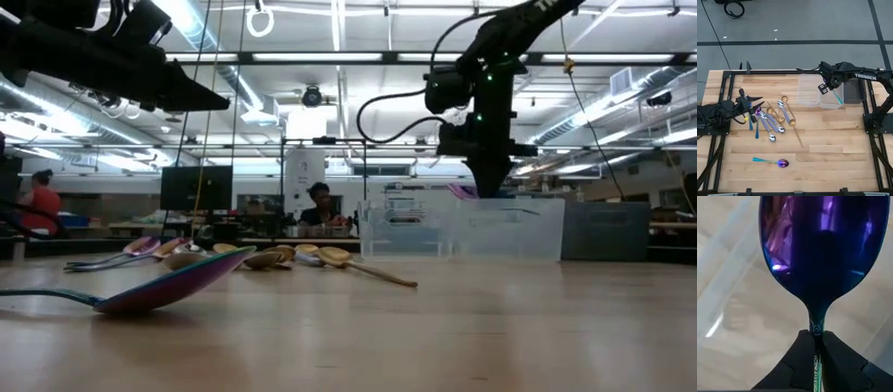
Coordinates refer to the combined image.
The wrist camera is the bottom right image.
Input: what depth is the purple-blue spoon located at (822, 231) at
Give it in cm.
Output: 8.0 cm
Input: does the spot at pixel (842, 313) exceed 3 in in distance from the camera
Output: Yes
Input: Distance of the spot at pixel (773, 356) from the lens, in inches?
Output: 7.6 in
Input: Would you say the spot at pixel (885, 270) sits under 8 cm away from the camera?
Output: No
